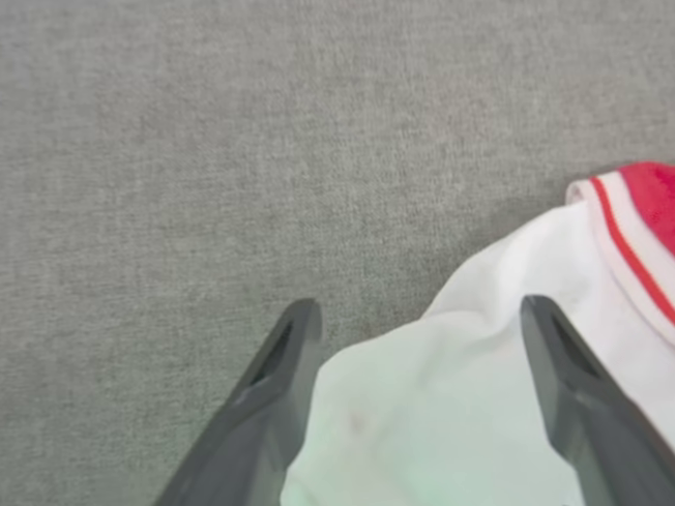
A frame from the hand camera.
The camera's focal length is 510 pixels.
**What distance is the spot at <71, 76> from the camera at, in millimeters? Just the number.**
174

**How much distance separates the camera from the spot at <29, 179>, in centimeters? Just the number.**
16.6

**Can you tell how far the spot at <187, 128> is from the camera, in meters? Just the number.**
0.163

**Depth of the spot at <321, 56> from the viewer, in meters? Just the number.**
0.165

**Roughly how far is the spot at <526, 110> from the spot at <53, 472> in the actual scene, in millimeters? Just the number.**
167

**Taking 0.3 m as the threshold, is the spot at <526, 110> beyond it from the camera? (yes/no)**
no

